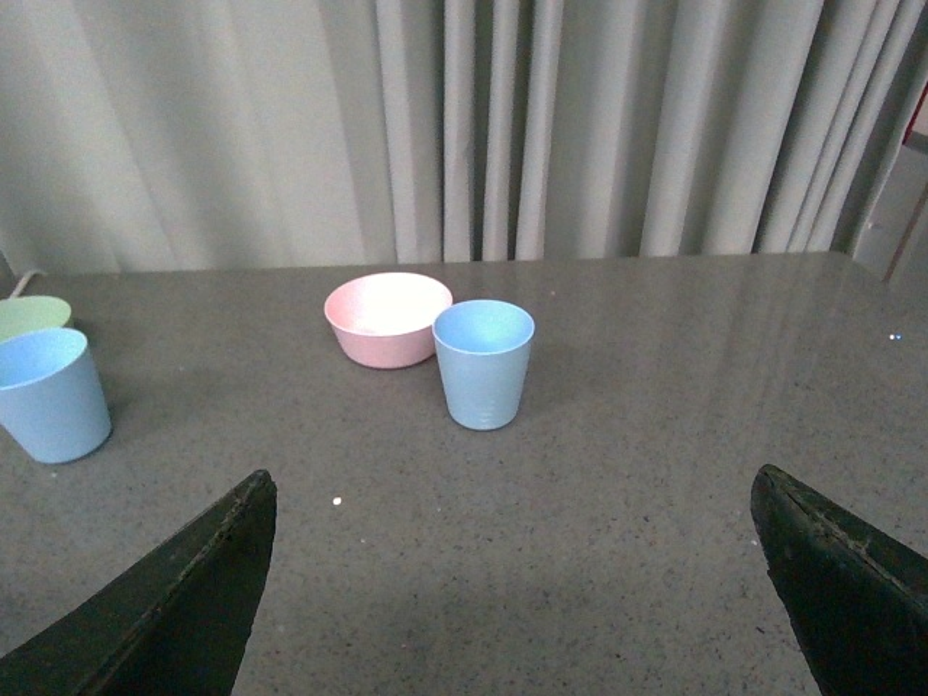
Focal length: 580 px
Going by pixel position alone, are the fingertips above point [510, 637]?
Yes

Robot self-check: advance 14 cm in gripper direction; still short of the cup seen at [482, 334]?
Yes

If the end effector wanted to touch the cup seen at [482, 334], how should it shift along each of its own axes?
Right by 0.5 cm, down by 15.1 cm, forward by 33.9 cm

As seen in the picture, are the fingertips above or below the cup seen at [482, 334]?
Below

